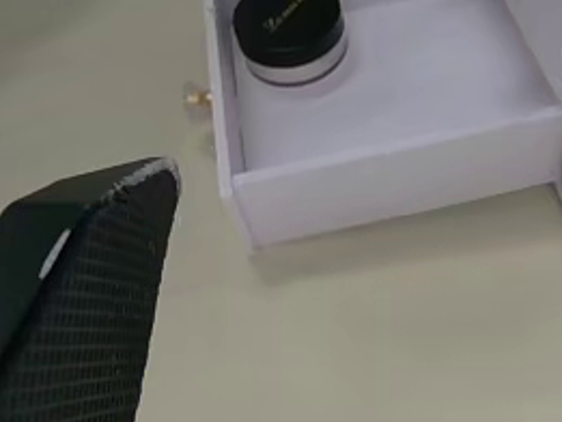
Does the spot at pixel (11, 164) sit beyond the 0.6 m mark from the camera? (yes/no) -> no
